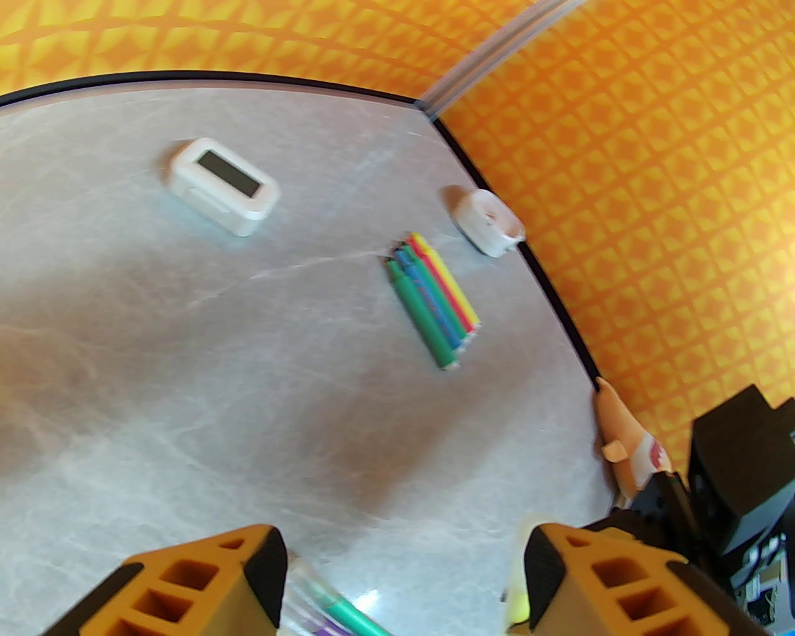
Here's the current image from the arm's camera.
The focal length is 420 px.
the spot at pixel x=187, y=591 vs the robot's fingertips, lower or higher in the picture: Lower
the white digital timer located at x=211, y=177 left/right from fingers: Left by 122 mm
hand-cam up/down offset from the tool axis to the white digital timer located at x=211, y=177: Up by 63 mm
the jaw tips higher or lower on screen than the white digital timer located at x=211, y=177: Lower
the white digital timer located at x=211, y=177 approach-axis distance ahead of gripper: 239 mm
